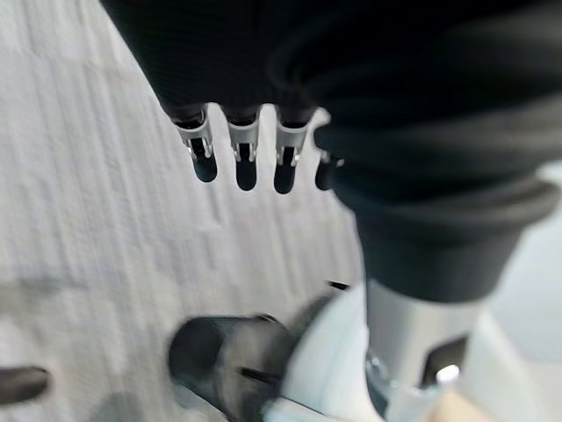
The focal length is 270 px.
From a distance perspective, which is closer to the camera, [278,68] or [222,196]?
[278,68]

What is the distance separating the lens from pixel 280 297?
0.868 metres

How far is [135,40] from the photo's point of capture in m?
0.062

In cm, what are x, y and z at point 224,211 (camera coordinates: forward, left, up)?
(75.2, 17.2, 4.3)

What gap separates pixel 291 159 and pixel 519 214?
0.378 ft

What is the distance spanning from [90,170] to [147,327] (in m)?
0.346

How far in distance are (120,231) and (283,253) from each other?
0.463 meters

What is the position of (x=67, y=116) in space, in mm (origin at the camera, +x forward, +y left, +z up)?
(527, 421, 212)

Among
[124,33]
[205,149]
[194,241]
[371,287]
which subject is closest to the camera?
[124,33]

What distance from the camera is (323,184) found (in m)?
0.199

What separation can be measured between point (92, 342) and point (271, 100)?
2.100ft

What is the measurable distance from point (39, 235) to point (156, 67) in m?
0.587

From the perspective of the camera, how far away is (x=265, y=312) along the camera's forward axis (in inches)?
32.55

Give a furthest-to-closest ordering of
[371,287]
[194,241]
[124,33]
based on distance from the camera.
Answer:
[194,241] → [371,287] → [124,33]

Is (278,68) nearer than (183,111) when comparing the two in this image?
Yes

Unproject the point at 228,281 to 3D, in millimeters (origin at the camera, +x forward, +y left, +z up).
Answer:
(747, 159, -148)

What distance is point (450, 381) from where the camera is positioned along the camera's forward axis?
0.099 m

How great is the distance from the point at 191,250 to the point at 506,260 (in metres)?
0.678

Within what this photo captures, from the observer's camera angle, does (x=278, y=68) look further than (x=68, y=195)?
No

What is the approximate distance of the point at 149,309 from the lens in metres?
0.605

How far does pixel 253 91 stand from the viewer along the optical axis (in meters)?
0.078

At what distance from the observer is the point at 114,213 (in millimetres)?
572

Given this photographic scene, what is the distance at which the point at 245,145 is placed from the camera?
160 mm
